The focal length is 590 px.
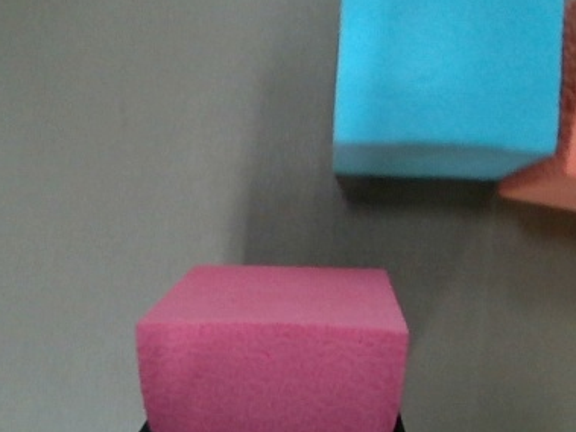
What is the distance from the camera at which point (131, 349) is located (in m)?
0.22

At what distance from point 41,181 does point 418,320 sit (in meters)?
0.15

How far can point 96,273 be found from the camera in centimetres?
22.4

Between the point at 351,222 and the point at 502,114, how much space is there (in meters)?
0.08

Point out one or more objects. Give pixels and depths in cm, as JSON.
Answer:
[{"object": "deep pink block", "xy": [271, 370], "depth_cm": 12.3}]

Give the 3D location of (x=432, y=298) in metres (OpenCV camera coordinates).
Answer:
(0.054, 0.031, 0.215)

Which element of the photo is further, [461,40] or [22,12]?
[22,12]

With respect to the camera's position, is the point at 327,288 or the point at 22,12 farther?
the point at 22,12

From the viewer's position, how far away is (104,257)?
0.22 meters

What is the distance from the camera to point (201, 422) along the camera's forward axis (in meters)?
0.13

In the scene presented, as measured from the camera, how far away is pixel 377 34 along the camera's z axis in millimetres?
162

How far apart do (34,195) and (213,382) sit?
13.7 centimetres

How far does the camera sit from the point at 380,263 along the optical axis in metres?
0.22

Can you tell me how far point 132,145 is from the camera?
22.6 cm

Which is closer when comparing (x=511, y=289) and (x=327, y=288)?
(x=327, y=288)

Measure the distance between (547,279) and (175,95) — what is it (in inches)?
6.11

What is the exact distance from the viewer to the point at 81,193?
0.23m

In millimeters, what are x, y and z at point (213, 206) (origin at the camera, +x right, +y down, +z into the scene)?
(-28, -4, 223)
